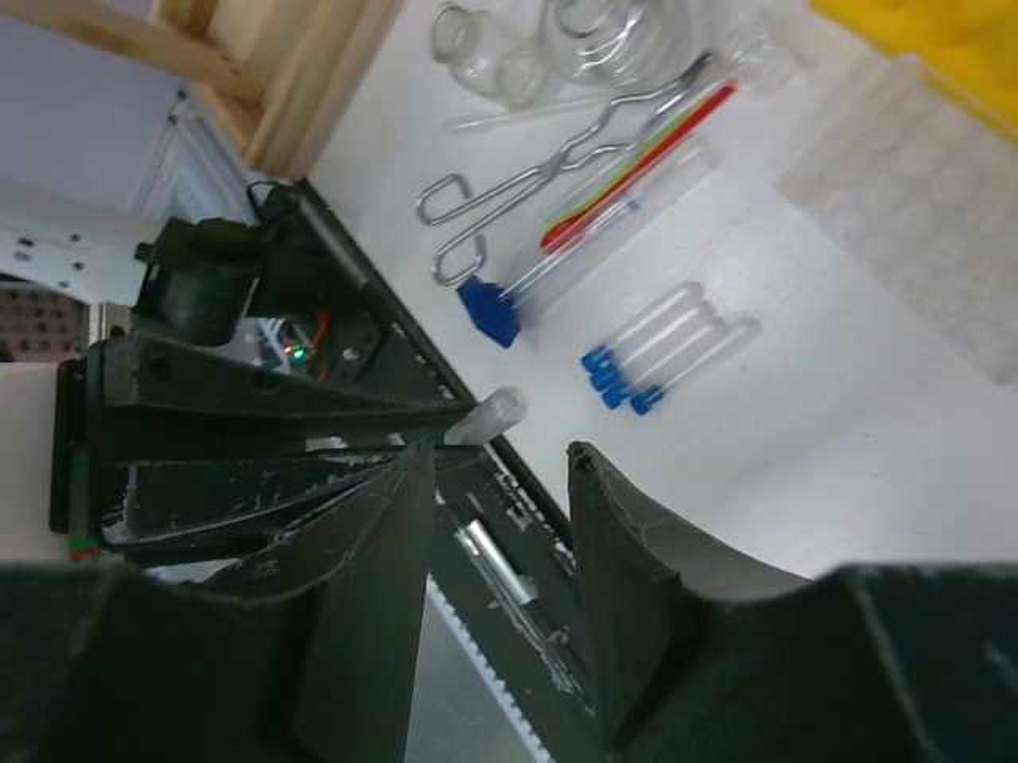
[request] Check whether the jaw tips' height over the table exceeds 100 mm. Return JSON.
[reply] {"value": true}
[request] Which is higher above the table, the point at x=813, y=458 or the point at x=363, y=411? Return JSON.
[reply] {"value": "point at x=363, y=411"}
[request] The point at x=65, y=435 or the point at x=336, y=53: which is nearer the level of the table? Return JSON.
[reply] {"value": "point at x=336, y=53"}
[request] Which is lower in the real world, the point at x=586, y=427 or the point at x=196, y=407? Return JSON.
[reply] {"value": "point at x=586, y=427"}
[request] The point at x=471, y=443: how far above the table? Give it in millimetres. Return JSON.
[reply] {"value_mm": 180}
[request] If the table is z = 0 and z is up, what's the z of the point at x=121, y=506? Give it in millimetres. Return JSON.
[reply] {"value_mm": 283}
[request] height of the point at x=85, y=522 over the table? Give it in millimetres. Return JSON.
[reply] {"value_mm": 289}
